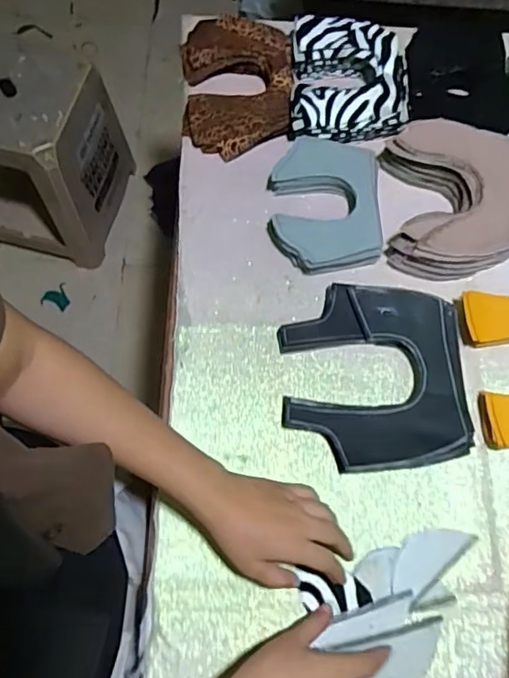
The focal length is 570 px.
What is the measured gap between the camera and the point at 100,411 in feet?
1.43

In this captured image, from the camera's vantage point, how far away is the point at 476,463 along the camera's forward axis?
1.899 feet

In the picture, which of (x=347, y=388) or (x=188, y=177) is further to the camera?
(x=188, y=177)

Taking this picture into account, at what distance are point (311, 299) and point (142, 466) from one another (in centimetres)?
27.4

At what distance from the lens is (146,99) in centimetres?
164.9

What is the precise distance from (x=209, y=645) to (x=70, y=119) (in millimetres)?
963

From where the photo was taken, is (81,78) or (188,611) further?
(81,78)

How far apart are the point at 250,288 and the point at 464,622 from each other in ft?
1.24

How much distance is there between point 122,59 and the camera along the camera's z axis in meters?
1.71

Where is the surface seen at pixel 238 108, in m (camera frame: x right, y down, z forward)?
(-0.020, -0.279, 0.678)

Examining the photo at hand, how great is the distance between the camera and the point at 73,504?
1.204 feet

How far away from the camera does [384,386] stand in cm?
60.3

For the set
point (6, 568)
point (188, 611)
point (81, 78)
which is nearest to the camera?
point (6, 568)

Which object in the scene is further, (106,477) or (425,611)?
(425,611)

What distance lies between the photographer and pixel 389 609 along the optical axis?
0.53m

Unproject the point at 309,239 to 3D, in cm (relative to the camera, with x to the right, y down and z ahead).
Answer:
(6.0, -10.8, 61.8)

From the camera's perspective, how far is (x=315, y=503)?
522 mm

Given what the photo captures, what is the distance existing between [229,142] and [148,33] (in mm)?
1299

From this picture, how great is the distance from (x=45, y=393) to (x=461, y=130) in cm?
52.5

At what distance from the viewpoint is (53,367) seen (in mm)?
418

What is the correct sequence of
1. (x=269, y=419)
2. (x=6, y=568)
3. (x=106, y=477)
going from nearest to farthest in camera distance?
(x=6, y=568) → (x=106, y=477) → (x=269, y=419)

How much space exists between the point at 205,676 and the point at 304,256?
1.324 feet

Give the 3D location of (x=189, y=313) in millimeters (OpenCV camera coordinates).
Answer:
(-71, -28, 616)
